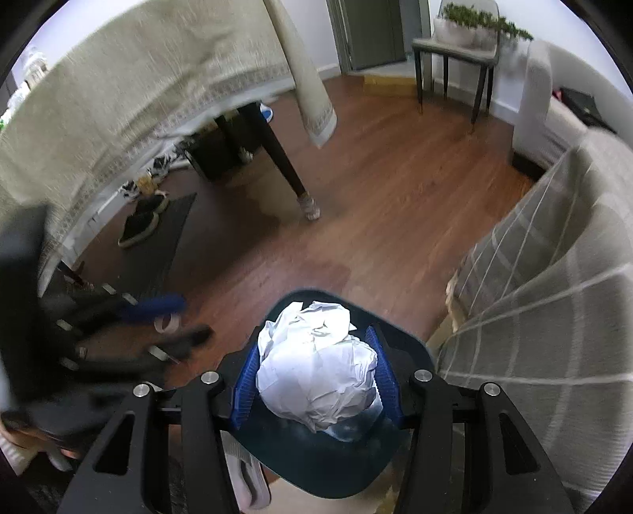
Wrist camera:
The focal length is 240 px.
**Question:** Pixel (250, 353) from pixel (287, 369), distance in millimeters? Roughly is fine. Answer in JSON.
**Answer:** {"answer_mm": 21}

**Question:** Give the 3D distance separating pixel (339, 400) and pixel (237, 243). Use millimeters. Roughly is fine. Answer in JSON.
**Answer:** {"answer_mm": 753}

**Question:** Could you check if pixel (339, 400) is closer to the camera than 200 mm? Answer in JSON.
**Answer:** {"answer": true}

**Question:** Which of pixel (250, 353) and pixel (462, 402) is at the front, depth-wise? Answer in JSON.
**Answer:** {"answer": "pixel (462, 402)"}

**Question:** I need to know: is pixel (476, 269) over 300 mm from the camera? Answer in JSON.
**Answer:** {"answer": false}

**Question:** Where along the depth axis is pixel (287, 369), counting from the camera in millimeters? Roughly is fine. Answer in JSON.
**Answer:** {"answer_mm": 84}

**Question:** Give me the depth of pixel (237, 243). Use millimeters. Roughly is fine. Answer in JSON.
**Answer:** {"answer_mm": 773}

**Question:** What's the z-distance of pixel (334, 417) from the camera in millimeters? Roughly is fine. Answer in JSON.
**Answer:** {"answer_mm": 81}

